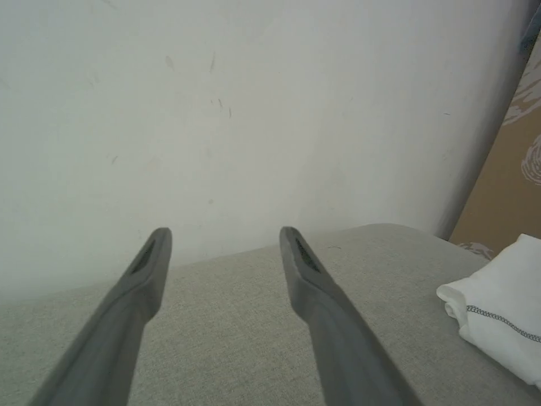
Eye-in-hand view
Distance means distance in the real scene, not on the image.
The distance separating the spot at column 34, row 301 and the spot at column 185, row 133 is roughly 29cm.
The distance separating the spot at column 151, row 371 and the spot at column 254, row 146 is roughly 38cm.
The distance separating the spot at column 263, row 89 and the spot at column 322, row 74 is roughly 13cm.
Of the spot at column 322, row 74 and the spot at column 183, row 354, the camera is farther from the spot at column 322, row 74.
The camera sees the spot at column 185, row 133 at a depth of 42cm.
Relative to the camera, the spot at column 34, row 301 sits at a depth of 27cm.
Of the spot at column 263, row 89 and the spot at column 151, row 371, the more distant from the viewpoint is the spot at column 263, row 89.
